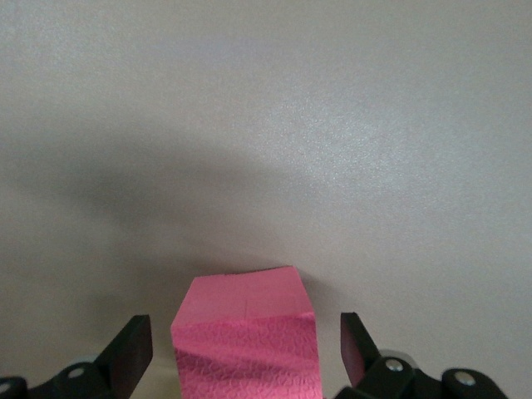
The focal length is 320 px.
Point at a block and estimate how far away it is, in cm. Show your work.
Pixel: (244, 340)
Endpoints: (173, 344), (315, 331)
Apparent size = √((315 - 173)² + (344 - 331)²) = 143 px
Real size ≈ 5.9 cm
Depth = focal length × real size / apparent size = 320 × 5.9 / 143 = 13.2 cm
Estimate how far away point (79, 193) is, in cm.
17.9
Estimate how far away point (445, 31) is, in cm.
17.6
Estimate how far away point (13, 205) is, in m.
0.18
